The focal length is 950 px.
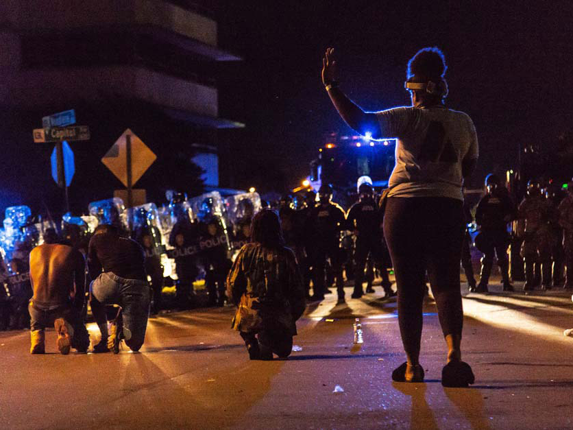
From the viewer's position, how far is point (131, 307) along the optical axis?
1018cm

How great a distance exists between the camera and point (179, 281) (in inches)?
711

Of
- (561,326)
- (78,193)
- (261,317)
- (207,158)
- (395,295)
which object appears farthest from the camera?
(207,158)

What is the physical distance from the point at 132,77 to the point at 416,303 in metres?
39.9

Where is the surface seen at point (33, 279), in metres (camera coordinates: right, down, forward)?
(-2.94, 0.75, 10.99)

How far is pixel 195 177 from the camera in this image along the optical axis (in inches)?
1811

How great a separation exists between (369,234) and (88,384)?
28.8ft

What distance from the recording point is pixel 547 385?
623cm

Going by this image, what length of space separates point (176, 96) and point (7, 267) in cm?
3240

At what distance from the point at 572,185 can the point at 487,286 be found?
224 centimetres

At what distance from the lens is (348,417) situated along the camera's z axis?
5.36 meters

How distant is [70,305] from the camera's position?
426 inches

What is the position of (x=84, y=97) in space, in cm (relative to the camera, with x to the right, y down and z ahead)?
(-945, -549, 4435)

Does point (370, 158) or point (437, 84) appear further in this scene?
point (370, 158)

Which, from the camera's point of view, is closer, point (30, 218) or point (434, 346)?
point (434, 346)

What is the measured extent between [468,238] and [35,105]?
29.2m

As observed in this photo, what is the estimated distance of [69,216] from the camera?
17.6 m

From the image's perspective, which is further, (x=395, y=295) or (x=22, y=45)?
(x=22, y=45)

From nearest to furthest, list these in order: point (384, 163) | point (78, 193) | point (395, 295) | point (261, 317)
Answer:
1. point (261, 317)
2. point (395, 295)
3. point (384, 163)
4. point (78, 193)

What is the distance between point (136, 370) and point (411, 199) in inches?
133

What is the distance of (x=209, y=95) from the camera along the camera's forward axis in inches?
1998

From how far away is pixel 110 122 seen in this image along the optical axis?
42818mm

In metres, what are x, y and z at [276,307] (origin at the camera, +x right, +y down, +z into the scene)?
(-0.09, 0.85, 8.72)
